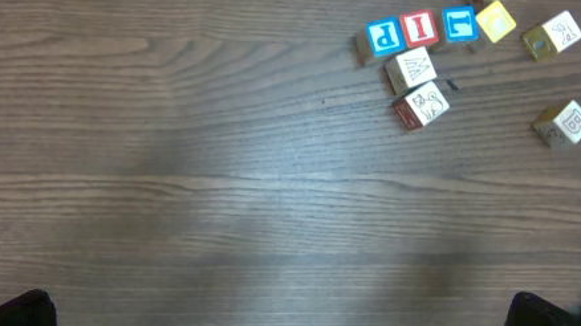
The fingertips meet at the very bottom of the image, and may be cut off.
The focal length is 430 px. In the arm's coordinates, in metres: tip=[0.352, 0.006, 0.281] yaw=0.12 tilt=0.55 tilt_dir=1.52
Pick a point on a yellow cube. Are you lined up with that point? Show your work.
Yellow cube: pixel (498, 23)
Going straight down, the gripper lands at: (236, 230)
Gap right in the image ~ 0.231 m
Gap up in the image ~ 0.189 m
Image right, in the arm's axes = (cos(yaw), sin(yaw)) = (cos(0.12), sin(0.12)) = (0.993, 0.120)
Image up, in the arm's axes = (-sin(yaw), cos(yaw)) = (-0.120, 0.993)
Move = gap right * image right + gap up * image up = 0.231 * (0.993, 0.120) + 0.189 * (-0.120, 0.993) = (0.207, 0.215) m
New position = tip + move = (0.352, 0.006) + (0.207, 0.215) = (0.559, 0.221) m
Distance to move = sqrt(0.207**2 + 0.215**2) = 0.298 m
Lined up (within 0.02 m)? 0.298 >= 0.02, so no
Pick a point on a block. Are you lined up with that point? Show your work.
Block: pixel (561, 123)
Going straight down, the gripper lands at: (236, 230)
Gap right in the image ~ 0.291 m
Gap up in the image ~ 0.099 m
Image right, in the arm's axes = (cos(yaw), sin(yaw)) = (cos(0.12), sin(0.12)) = (0.993, 0.120)
Image up, in the arm's axes = (-sin(yaw), cos(yaw)) = (-0.120, 0.993)
Move = gap right * image right + gap up * image up = 0.291 * (0.993, 0.120) + 0.099 * (-0.120, 0.993) = (0.277, 0.133) m
New position = tip + move = (0.352, 0.006) + (0.277, 0.133) = (0.629, 0.139) m
Distance to move = sqrt(0.277**2 + 0.133**2) = 0.307 m
Lined up (within 0.02 m)? 0.307 >= 0.02, so no
